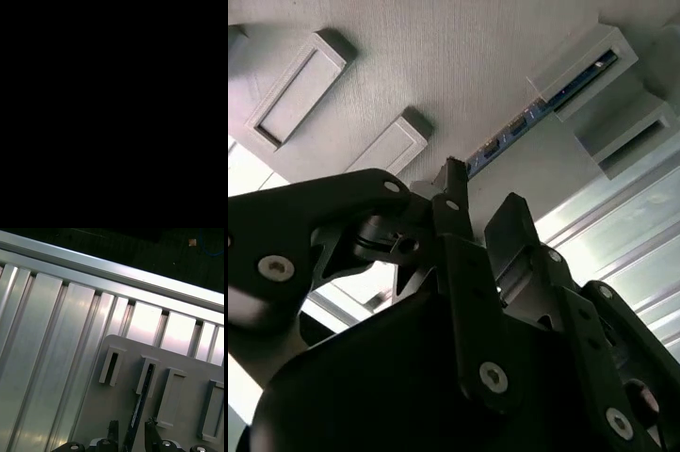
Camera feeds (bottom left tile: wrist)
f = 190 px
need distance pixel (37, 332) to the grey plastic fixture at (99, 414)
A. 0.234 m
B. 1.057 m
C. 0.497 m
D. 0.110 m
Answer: D
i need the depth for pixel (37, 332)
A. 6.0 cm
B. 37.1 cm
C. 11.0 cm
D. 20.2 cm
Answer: D
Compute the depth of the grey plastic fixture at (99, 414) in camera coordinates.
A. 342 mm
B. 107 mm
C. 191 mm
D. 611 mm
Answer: C
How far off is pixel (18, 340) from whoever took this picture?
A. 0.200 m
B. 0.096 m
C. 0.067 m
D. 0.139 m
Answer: A
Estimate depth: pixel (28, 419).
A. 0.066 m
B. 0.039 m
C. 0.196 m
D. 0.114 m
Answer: C
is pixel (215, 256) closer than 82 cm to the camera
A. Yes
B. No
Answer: B
